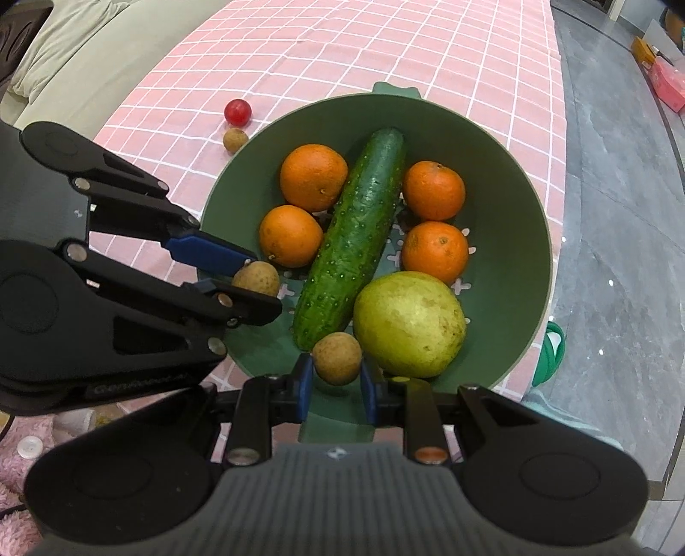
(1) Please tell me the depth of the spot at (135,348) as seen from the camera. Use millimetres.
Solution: About 84 mm
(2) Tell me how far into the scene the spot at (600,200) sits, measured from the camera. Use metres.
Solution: About 0.627 m
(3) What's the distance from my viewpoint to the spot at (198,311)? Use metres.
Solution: About 0.105 m
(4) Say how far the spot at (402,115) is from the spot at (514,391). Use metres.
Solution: About 0.193 m
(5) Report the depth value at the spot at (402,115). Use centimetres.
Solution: About 17.5 cm
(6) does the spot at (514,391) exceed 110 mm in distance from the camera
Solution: Yes
